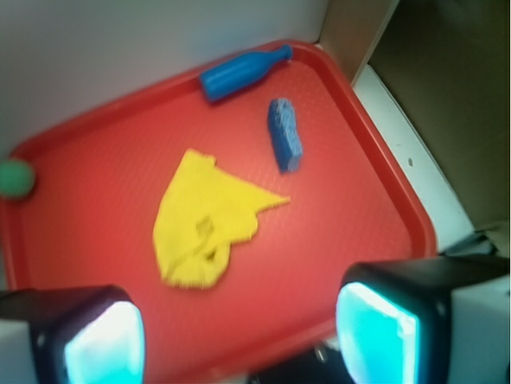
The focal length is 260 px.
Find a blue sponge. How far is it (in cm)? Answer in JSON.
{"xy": [285, 134], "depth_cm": 25.7}
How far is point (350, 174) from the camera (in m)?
0.273
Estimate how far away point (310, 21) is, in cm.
29.6
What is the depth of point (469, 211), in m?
0.258
